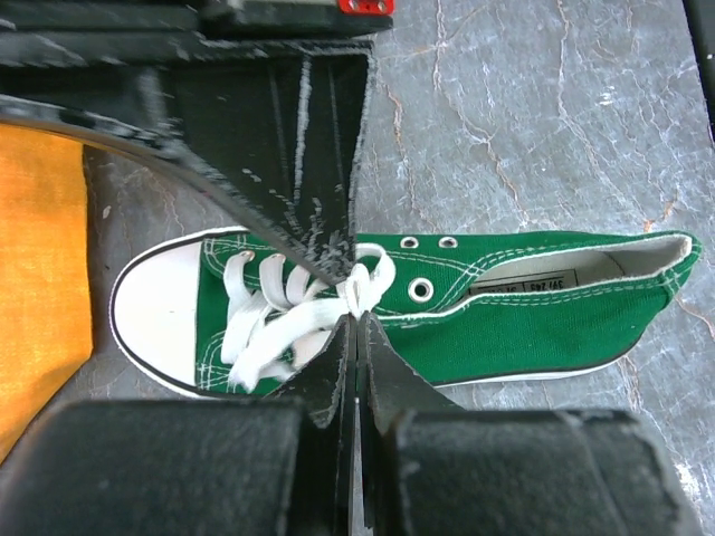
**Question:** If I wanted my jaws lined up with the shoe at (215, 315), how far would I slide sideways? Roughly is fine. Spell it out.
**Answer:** Three inches left.

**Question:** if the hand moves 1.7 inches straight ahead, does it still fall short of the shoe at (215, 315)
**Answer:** No.

